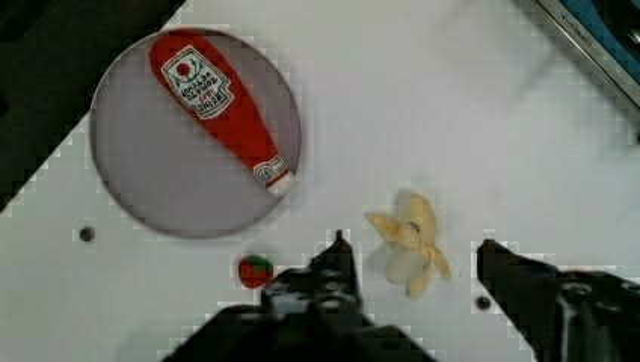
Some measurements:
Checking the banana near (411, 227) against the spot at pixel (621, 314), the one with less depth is the spot at pixel (621, 314).
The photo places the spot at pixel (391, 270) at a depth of 561 mm.
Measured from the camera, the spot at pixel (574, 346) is 118 mm away.
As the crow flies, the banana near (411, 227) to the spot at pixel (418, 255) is 37 mm.
